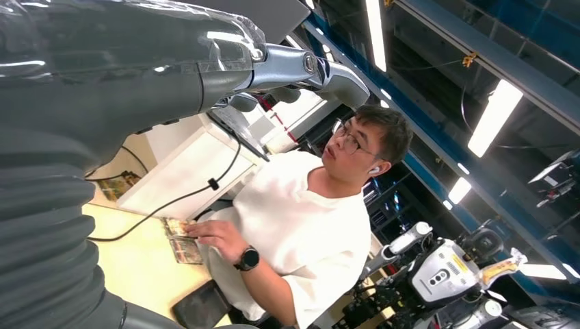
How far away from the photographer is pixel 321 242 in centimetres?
74.4

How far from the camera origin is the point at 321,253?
2.427 feet

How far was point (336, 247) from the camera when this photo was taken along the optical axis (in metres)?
0.74
